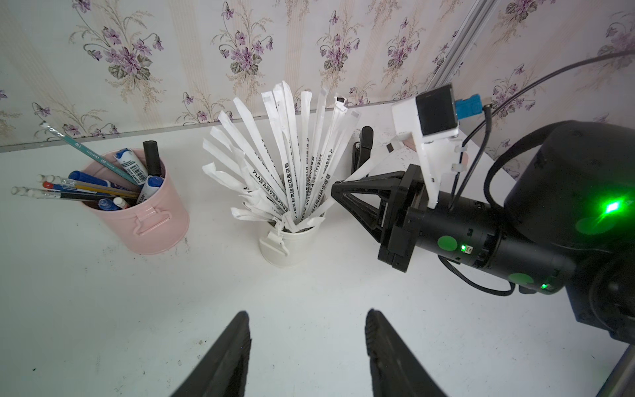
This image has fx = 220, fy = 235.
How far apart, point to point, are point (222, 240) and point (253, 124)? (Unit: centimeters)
about 20.1 centimeters

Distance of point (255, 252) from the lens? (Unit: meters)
about 0.365 meters

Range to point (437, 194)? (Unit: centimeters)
about 19.4 centimeters

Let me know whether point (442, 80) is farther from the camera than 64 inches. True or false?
false

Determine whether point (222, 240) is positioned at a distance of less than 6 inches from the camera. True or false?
false

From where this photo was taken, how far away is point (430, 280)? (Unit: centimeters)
about 39.6 centimeters

